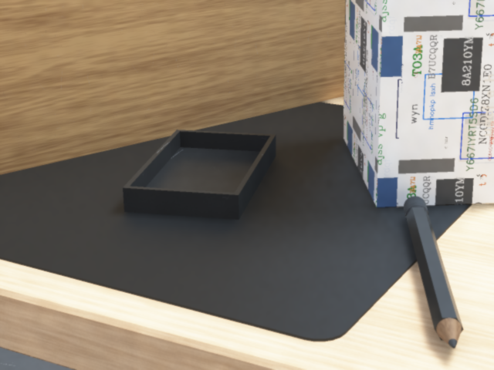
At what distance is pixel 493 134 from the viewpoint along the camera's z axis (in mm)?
471

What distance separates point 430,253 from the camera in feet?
1.339

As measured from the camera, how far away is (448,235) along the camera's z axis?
17.81 inches

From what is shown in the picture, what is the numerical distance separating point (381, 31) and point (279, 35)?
17.6cm

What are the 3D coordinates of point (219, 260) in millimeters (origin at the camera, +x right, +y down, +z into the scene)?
(-12, 32, 429)

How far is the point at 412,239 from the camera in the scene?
0.432 metres

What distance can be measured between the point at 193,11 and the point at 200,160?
95mm

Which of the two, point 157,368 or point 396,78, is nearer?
point 157,368

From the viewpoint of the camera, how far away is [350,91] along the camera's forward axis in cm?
54.9

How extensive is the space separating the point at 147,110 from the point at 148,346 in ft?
0.743

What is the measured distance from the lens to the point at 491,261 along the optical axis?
426mm

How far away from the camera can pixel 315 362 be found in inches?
13.84

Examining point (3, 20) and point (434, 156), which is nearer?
point (434, 156)

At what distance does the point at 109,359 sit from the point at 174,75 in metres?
0.233

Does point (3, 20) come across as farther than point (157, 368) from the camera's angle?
Yes

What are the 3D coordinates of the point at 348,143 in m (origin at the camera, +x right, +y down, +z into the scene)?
(0.057, -0.023, 0.562)

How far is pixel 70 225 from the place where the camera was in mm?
468
